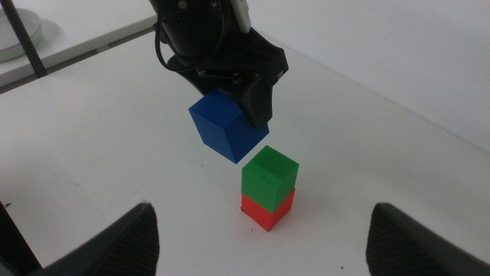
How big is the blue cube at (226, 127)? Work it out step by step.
Real size ≈ 6.9 cm
Opposite edges: (195, 104), (253, 147)
Size in pixels = √((253 − 195)² + (147 − 104)²) = 72 px
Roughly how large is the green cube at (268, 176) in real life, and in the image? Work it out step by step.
Real size ≈ 7.0 cm
Opposite edges: (252, 200), (284, 155)
Size in pixels = √((284 − 252)² + (200 − 155)²) = 55 px
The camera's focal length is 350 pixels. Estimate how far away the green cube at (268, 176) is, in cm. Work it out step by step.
Distance = focal length × real size / size in pixels = 350 × 7.0 / 55 = 44.5 cm
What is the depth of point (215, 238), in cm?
46.0
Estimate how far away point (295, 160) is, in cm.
55.7
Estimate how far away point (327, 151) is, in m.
0.57
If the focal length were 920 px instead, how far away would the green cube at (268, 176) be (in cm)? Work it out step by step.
Distance = focal length × real size / size in pixels = 920 × 7.0 / 55 = 117.1 cm
